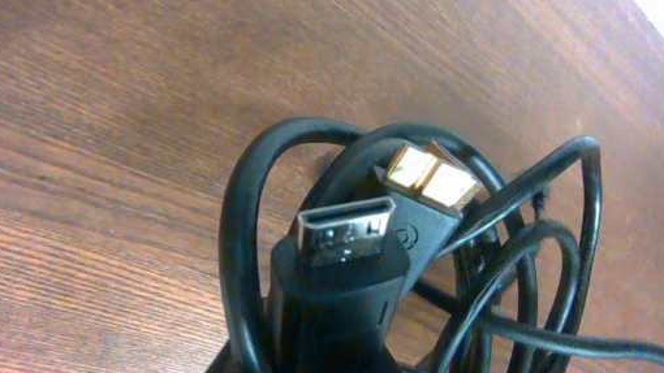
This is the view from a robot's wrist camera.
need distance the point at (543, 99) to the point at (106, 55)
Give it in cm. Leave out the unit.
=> 34.0
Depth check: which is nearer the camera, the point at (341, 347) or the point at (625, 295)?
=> point at (341, 347)
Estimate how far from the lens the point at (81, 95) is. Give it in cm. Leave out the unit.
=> 17.6
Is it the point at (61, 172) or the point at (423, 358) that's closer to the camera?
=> point at (61, 172)
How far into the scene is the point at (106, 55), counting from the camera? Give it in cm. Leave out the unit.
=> 18.2
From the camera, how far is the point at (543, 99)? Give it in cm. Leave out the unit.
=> 36.9
